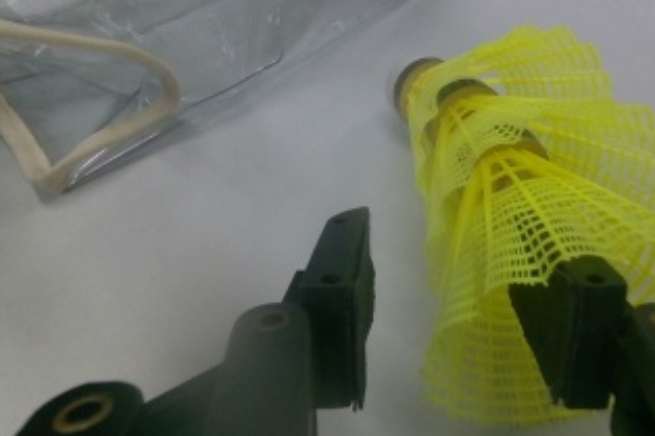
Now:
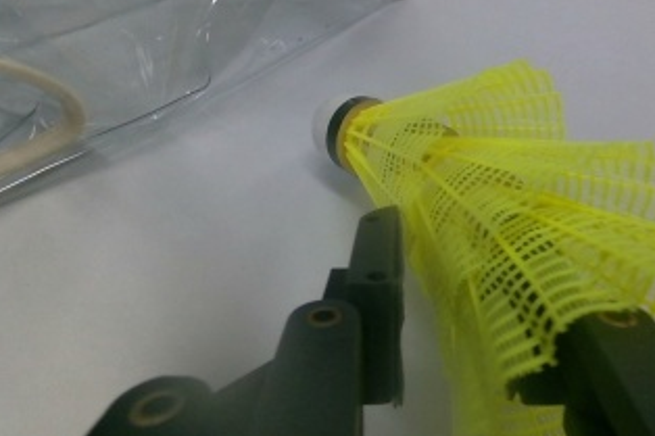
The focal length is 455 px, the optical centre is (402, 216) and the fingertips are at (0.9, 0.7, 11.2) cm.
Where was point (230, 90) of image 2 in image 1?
[298, 66]
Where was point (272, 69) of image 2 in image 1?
[336, 45]
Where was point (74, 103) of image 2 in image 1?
[172, 80]
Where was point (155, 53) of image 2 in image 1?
[235, 36]
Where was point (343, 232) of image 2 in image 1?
[402, 184]
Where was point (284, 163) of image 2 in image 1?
[359, 123]
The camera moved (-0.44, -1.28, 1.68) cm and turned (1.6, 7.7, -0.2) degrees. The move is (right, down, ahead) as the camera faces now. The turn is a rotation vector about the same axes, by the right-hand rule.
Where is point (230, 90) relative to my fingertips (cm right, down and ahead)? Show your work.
Match in image 1: (298, 66)
Lens distortion: small
Corrected for the turn = (298, 66) rotated by (-1.6, -7.7, 0.2) degrees = (233, 74)
Parallax in y = 74 - 90 = -16 px
Pixels from centre = 74 - 216 = -142 px
Depth = (focal length × move down - pixels from centre × move ahead) / parallax = (455 × (-1.28) - (-142) × 1.68) / (-16) = (-582.4 - (-238.56)) / (-16) = -343.84 / (-16) = 21.5 cm
Right of the camera = (x - centre x) × depth / focal length = (230 - 402) × 21.5 / 455 = -8.1 cm
Down from the camera = (y - centre y) × depth / focal length = (90 - 216) × 21.5 / 455 = -6.0 cm
From the fingertips = (right, down, depth) - fingertips = (-8.1, -6.0, 21.5) - (0.9, 0.7, 11.2) = (-9.0, -6.7, 10.3) cm
Between the fingers? no
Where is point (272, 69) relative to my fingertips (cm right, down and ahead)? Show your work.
Match in image 1: (336, 45)
Lens distortion: small
Corrected for the turn = (336, 45) rotated by (-1.6, -7.7, 0.2) degrees = (274, 54)
Parallax in y = 54 - 69 = -15 px
Pixels from centre = 54 - 216 = -162 px
Depth = (focal length × move down - pixels from centre × move ahead) / parallax = (455 × (-1.28) - (-162) × 1.68) / (-15) = (-582.4 - (-272.16)) / (-15) = -310.24 / (-15) = 20.7 cm
Right of the camera = (x - centre x) × depth / focal length = (272 - 402) × 20.7 / 455 = -5.9 cm
Down from the camera = (y - centre y) × depth / focal length = (69 - 216) × 20.7 / 455 = -6.7 cm
From the fingertips = (right, down, depth) - fingertips = (-5.9, -6.7, 20.7) - (0.9, 0.7, 11.2) = (-6.8, -7.4, 9.5) cm
Between the fingers? no
